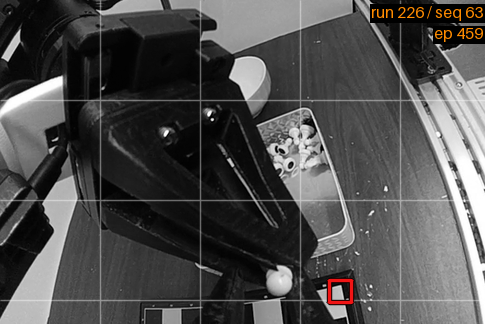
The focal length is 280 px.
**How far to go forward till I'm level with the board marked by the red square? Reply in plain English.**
About 8.5 centimetres, forward only.

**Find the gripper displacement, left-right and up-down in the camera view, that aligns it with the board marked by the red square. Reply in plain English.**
Correction is 7.4 centimetres to the right and 14.4 centimetres down.

